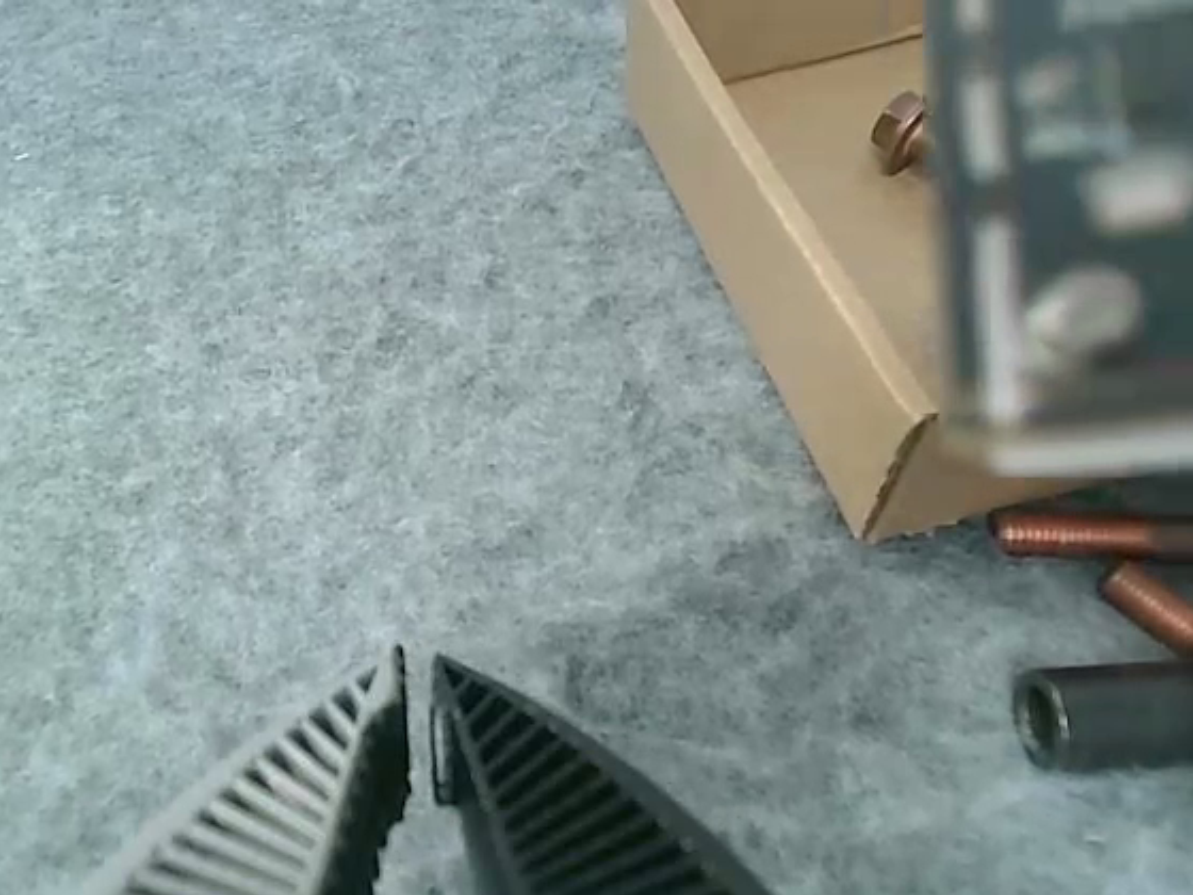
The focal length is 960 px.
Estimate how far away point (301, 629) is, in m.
0.182
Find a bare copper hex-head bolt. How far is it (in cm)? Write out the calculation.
Pixel: (904, 143)
Edge pixels: (896, 97), (905, 167)
Size in pixels = sqrt((905 - 896)^2 + (167 - 97)^2) = 71 px
Real size ≈ 1.6 cm
Depth = focal length * real size / size in pixels = 960 * 1.6 / 71 = 21.6 cm
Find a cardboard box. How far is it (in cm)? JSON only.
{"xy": [757, 96], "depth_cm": 24.8}
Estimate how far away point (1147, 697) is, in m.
0.152
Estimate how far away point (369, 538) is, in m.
0.190
